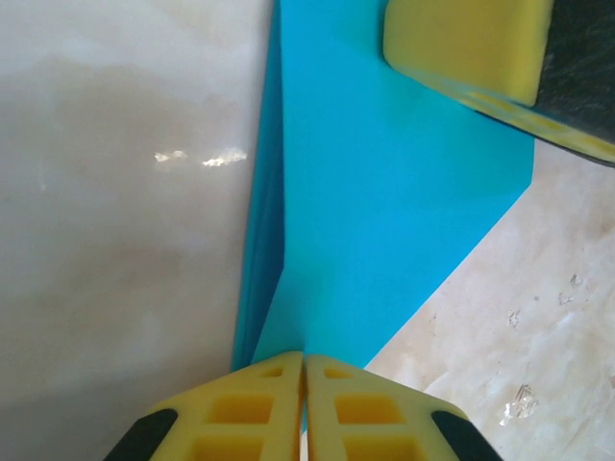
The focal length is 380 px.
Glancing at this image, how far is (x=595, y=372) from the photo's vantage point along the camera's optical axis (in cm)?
19.1

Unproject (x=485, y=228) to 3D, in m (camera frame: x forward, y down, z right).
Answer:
(0.124, -0.002, 0.061)

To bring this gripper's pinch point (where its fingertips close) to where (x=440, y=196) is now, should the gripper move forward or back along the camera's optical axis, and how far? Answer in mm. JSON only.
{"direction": "forward", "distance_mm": 17}

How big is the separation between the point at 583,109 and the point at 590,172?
4.88 inches

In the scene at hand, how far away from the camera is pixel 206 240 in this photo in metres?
0.078

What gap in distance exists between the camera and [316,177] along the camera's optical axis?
3.49 inches

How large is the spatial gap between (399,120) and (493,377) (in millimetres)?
106

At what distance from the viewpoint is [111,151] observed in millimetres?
67

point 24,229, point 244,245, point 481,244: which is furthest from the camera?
point 481,244

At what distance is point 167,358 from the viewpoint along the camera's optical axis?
3.05 inches

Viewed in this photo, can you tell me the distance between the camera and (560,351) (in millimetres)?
167

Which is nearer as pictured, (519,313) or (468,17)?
(468,17)

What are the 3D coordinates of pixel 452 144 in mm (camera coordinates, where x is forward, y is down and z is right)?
(110, -26, 44)

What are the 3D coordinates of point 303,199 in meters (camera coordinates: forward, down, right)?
(0.088, -0.008, 0.000)

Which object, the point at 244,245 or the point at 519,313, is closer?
the point at 244,245

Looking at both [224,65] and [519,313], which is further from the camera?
[519,313]

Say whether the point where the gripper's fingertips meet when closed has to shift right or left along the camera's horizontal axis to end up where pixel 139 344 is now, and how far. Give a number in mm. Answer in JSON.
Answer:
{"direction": "left", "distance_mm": 33}

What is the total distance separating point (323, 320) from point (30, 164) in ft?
0.227

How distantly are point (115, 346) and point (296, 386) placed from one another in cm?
3.6

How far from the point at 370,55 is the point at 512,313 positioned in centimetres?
11.0

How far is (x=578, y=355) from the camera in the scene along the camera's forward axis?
0.178 metres

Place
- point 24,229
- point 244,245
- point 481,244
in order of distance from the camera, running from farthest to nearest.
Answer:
1. point 481,244
2. point 244,245
3. point 24,229

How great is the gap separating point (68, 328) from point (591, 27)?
0.099 m

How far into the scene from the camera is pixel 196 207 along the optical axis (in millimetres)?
76

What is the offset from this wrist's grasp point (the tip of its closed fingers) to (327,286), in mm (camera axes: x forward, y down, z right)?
(1, -21, 6)

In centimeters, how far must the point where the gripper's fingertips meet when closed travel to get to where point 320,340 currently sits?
0.9

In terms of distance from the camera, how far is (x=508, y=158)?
0.408 feet
